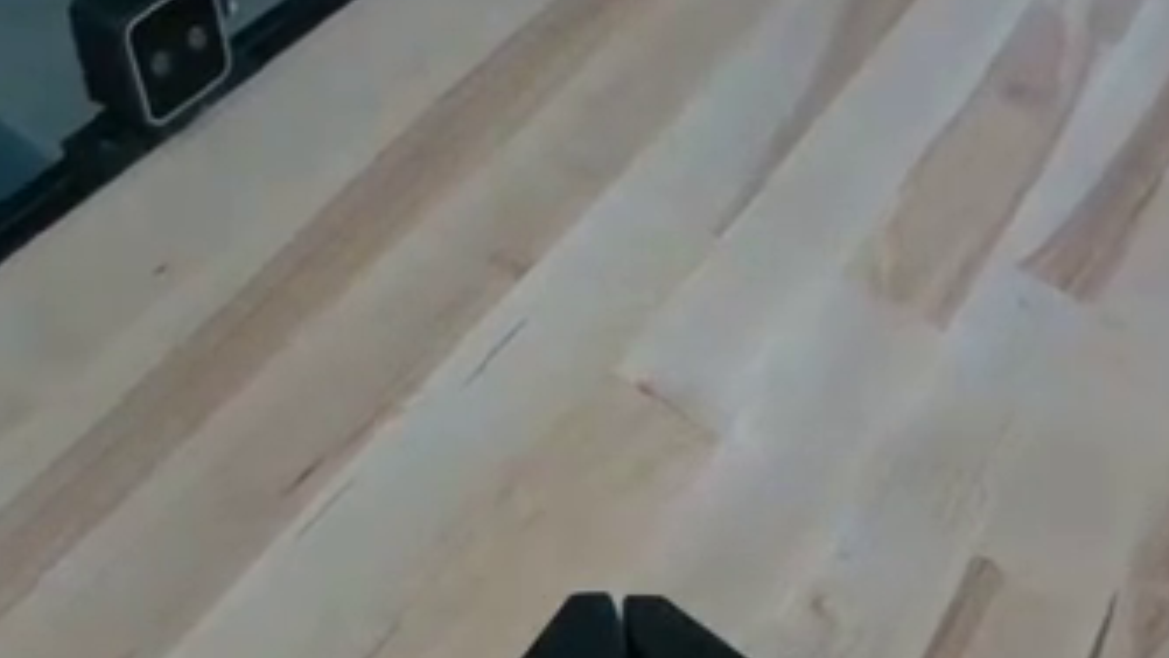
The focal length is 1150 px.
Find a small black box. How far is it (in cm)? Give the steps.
Pixel: (148, 12)
Edge pixels: (82, 55), (225, 19)
Apparent span = sqrt((225 - 82)^2 + (55 - 19)^2) = 147 px
Physical span: about 5.1 cm
Distance = focal length * physical span / apparent span = 1150 * 5.1 / 147 = 39.9 cm
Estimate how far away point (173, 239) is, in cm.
39.3
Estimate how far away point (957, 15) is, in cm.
51.9
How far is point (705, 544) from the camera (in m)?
0.35
